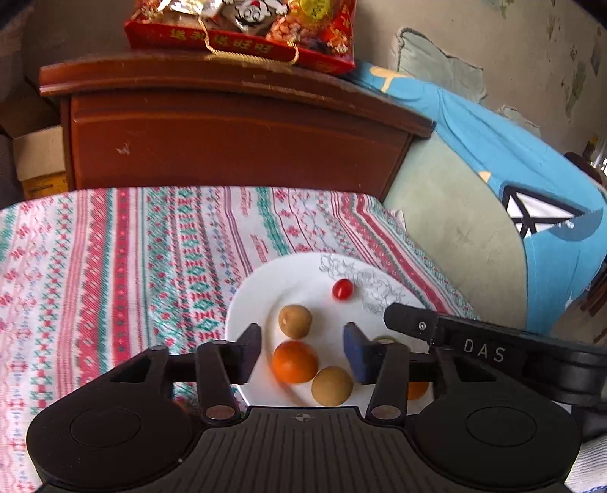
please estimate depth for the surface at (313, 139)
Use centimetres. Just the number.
32.0
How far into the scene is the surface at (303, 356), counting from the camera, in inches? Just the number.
7.1
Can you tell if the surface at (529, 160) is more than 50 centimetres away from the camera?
No
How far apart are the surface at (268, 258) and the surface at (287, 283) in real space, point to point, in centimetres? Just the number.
4.1
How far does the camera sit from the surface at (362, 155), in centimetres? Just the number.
36.9
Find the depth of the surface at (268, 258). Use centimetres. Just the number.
28.1
